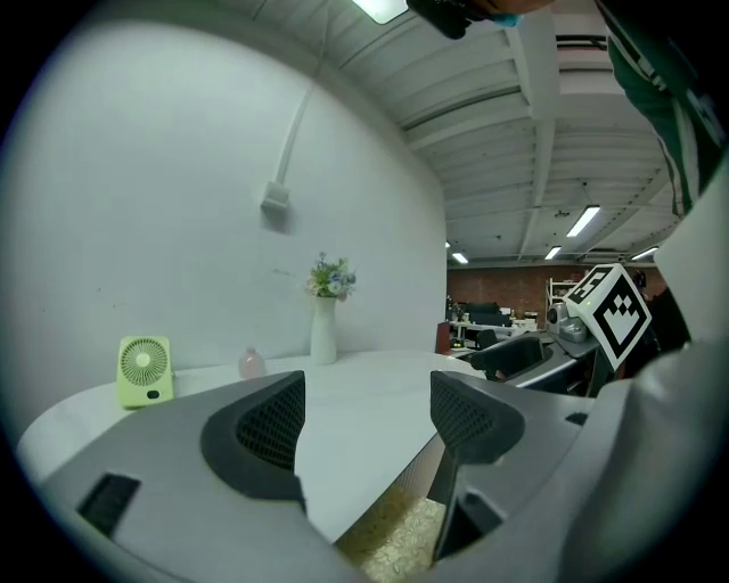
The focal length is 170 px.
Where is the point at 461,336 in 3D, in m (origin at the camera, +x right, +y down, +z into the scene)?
(2.137, 1.065, 3.529)

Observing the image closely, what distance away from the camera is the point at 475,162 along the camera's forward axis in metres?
1.542

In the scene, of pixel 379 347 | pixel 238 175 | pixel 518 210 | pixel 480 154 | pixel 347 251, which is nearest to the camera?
pixel 238 175

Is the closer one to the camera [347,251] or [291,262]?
[291,262]

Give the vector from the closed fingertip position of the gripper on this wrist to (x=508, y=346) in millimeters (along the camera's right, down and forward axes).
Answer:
(179, 23, 74)

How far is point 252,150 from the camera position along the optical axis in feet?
1.481

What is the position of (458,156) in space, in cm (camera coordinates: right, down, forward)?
(103.2, -150.8, 152.2)

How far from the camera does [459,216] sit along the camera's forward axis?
114.28 inches

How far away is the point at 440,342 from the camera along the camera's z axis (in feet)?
5.935

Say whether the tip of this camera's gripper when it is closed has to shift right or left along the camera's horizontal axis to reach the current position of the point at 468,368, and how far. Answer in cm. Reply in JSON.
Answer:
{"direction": "right", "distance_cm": 34.5}

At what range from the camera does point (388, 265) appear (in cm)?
106.6

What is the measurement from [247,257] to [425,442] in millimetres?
662

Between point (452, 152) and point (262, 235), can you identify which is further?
point (452, 152)

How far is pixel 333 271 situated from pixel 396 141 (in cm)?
139.2

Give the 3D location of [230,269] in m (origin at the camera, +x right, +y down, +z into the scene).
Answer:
(-0.425, -0.063, 0.452)

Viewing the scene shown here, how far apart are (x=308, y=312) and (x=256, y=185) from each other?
51.4 centimetres

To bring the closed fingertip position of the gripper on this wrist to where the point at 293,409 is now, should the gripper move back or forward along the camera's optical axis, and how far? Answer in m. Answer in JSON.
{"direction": "back", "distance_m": 0.040}

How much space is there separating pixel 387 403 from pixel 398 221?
1.097 m

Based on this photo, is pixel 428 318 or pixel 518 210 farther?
pixel 518 210

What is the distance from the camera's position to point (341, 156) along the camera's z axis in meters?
0.754

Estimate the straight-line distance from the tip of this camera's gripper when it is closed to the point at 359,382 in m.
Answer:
0.401

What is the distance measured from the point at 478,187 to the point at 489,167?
427 mm

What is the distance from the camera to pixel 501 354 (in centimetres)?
18.8

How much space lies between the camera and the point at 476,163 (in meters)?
1.554

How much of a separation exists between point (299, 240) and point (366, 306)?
0.479 meters

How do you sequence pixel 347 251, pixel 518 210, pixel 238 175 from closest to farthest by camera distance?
pixel 238 175 < pixel 347 251 < pixel 518 210

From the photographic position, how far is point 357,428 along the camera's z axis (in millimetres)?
262
